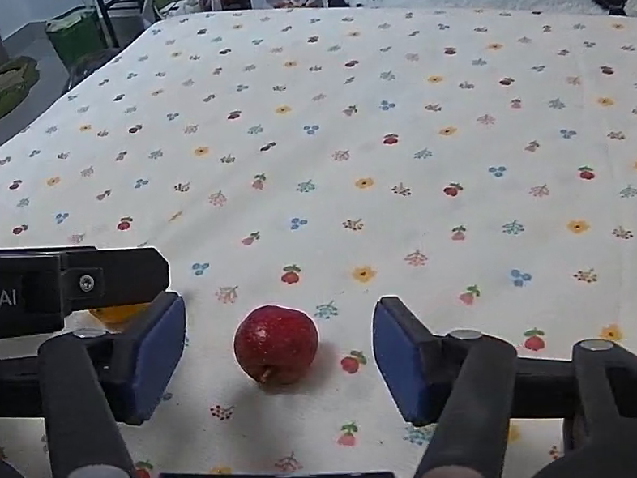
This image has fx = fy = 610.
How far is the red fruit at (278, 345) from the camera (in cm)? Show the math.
Actual span ≈ 2.6 cm
Edges: (233, 345), (318, 345)
Apparent span = 318 - 233 = 85 px
Depth = focal length · actual span / apparent span = 610 · 2.6 / 85 = 18.7 cm
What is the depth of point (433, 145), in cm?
25.6
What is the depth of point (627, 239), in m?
0.19
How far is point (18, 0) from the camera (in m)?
2.59
